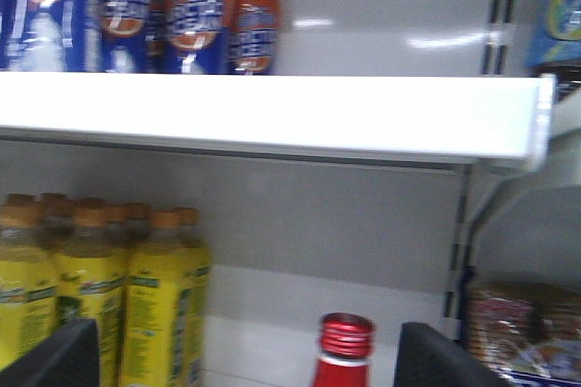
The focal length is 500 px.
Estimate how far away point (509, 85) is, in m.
0.19
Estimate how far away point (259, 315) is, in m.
0.59
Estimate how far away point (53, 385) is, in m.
0.09
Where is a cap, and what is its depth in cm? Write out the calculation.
Location: (347, 334)
Edges: (321, 332), (372, 338)
Span in the image = √((372 - 321)² + (338 - 332)²) = 51 px
Physical span ≈ 2.7 cm
Depth = focal length × physical span / span in the image = 500 × 2.7 / 51 = 26.5 cm
